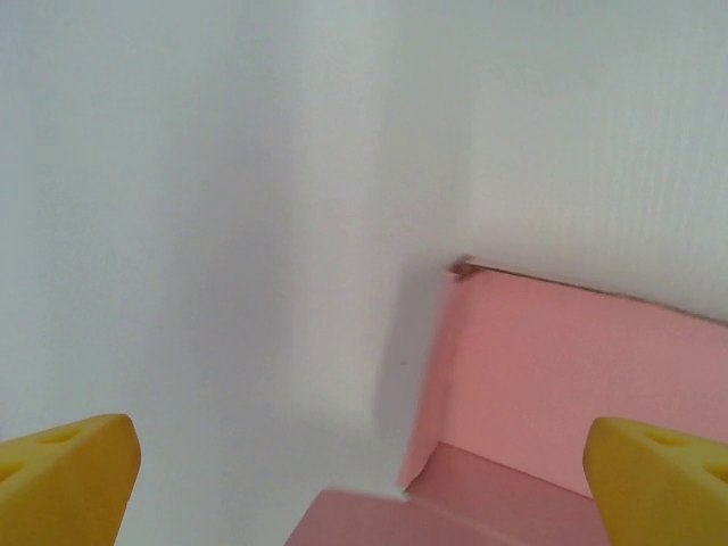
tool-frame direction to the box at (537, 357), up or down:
Down.
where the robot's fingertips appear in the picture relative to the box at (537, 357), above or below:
Below.
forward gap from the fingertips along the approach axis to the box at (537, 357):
9.8 cm.
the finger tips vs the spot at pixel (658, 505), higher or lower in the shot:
Higher.
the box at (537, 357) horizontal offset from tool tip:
7.8 cm right.
